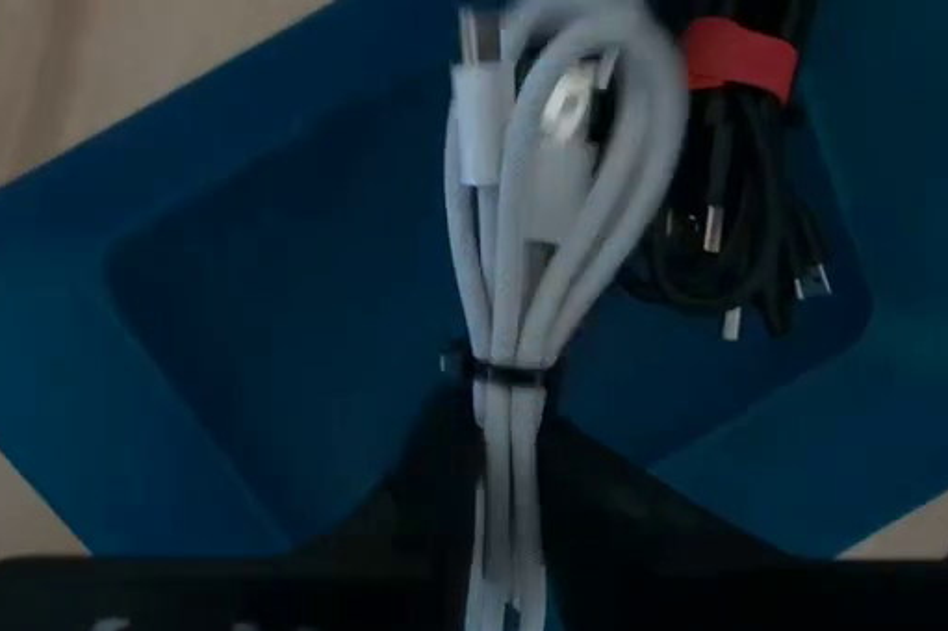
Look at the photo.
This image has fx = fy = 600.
Estimate the left/right move needed to align the gripper with the short stretch located at [503, 472]. (in inches)
left by 0.1 inches
What depth would a depth sensor at the camera report for the short stretch located at [503, 472]?
A: 7.0 inches
B: 1.1 inches
C: 3.8 inches
D: 2.0 inches
C
